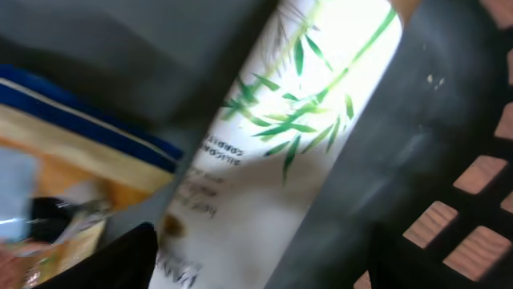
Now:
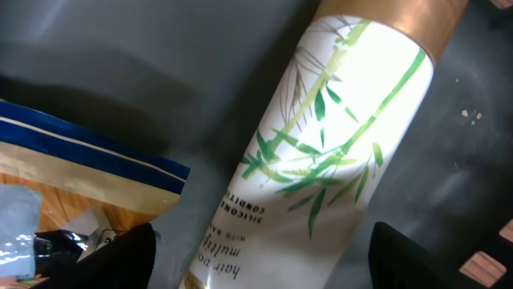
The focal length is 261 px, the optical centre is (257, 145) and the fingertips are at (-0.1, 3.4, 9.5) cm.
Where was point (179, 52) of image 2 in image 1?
[163, 15]
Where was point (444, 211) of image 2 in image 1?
[409, 169]
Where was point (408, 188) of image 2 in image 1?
[376, 149]
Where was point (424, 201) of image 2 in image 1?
[391, 160]
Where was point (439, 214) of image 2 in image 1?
[405, 172]
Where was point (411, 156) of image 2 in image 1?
[380, 119]
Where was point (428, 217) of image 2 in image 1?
[395, 174]
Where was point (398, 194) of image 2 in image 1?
[365, 153]
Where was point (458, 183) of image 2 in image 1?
[421, 143]
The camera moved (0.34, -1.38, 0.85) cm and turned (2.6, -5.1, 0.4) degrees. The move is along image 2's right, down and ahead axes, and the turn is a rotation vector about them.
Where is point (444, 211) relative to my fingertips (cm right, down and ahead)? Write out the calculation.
Same point in image 1: (409, 169)
Lens distortion: small
Without the rotation = (409, 169) rotated by (-2.6, 5.1, -0.4) degrees = (443, 182)
Parallax in y = 182 - 211 = -29 px
Pixels from centre = 182 - 145 = 37 px
Depth = (focal length * move down - pixels from centre * move ahead) / parallax = (261 * (-1.38) - 37 * 0.85) / (-29) = (-360.18 - 31.45) / (-29) = -391.63 / (-29) = 13.5 cm
Right of the camera ≈ 9.8 cm
Down from the camera ≈ 3.5 cm
From the fingertips = (right, down, depth) - fingertips = (9.8, 3.5, 13.5) - (-0.1, 3.4, 9.5) = (9.9, 0.1, 4.0) cm
Would the fingertips close on that exact spot? no
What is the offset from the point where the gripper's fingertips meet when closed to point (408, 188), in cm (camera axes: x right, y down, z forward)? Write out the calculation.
Same point in image 1: (376, 149)
Lens distortion: small
Without the rotation = (376, 149) rotated by (-2.6, 5.1, -0.4) degrees = (406, 160)
Parallax in y = 160 - 188 = -28 px
Pixels from centre = 160 - 145 = 15 px
Depth = (focal length * move down - pixels from centre * move ahead) / parallax = (261 * (-1.38) - 15 * 0.85) / (-28) = (-360.18 - 12.75) / (-28) = -372.93 / (-28) = 13.3 cm
Right of the camera = (x - centre x) * depth / focal length = (408 - 257) * 13.3 / 261 = 7.7 cm
Down from the camera = (y - centre y) * depth / focal length = (188 - 145) * 13.3 / 261 = 2.2 cm
From the fingertips = (right, down, depth) - fingertips = (7.7, 2.2, 13.3) - (-0.1, 3.4, 9.5) = (7.8, -1.2, 3.8) cm
Would the fingertips close on that exact spot? no
